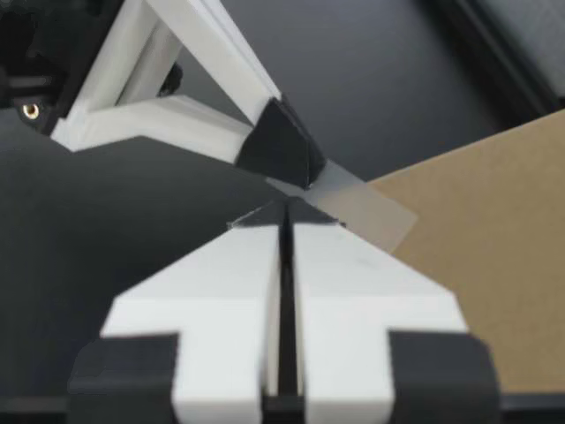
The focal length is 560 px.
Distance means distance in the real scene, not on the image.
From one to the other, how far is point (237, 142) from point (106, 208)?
178 mm

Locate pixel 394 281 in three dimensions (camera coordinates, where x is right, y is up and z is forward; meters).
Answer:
(0.015, -0.008, 0.073)

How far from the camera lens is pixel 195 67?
39.1 centimetres

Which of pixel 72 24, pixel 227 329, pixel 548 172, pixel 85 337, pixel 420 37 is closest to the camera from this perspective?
pixel 227 329

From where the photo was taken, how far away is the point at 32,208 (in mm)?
339

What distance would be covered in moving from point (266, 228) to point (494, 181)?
13.5cm

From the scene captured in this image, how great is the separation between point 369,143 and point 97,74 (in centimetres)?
23.2

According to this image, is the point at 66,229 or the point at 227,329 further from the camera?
the point at 66,229

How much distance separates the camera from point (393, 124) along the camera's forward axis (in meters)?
0.377

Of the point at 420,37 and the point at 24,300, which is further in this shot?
the point at 420,37

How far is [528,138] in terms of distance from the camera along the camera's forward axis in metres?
0.213

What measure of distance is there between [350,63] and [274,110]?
0.240 m

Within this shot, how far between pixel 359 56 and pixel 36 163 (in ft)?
0.757

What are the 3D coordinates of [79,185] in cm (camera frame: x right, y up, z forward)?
(-12.3, 2.1, 34.7)

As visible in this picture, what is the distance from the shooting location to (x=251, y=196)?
13.74 inches

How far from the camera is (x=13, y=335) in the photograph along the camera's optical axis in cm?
30.7

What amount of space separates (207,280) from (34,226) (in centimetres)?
29.4

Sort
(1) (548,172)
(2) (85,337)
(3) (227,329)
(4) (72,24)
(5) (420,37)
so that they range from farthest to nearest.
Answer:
(5) (420,37)
(2) (85,337)
(1) (548,172)
(4) (72,24)
(3) (227,329)

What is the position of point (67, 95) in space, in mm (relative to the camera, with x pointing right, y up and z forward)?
(-66, 39, 175)

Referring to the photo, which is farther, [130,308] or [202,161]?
[202,161]

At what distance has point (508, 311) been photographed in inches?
7.72

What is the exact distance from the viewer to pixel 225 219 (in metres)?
0.340

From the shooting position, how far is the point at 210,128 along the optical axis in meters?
0.189
